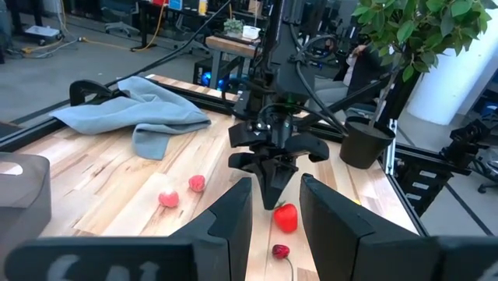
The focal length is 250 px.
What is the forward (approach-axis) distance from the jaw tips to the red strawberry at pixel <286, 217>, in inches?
9.2
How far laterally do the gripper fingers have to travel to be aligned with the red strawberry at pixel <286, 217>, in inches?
right: 1.7
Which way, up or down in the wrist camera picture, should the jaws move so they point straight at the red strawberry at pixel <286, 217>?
down
